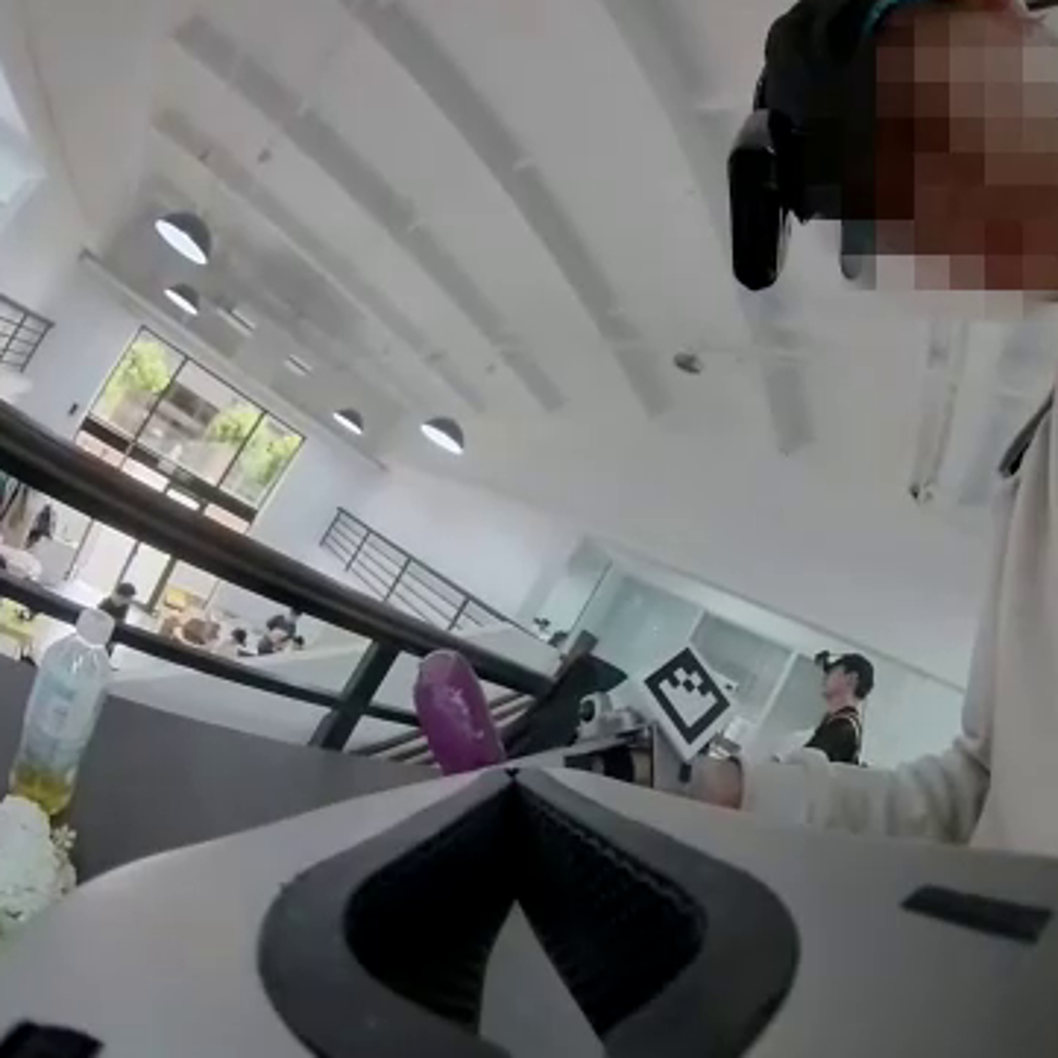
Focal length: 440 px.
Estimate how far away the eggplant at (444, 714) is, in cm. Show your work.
Actual size ≈ 4.5 cm
Opposite edges: (419, 724), (485, 700)
Size in the image = sqrt((485 - 419)^2 + (724 - 700)^2) = 70 px
Distance = focal length * actual size / size in the image = 440 * 4.5 / 70 = 28.3 cm
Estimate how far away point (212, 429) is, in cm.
627.2
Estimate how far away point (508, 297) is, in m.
4.10
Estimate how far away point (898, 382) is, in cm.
228.5
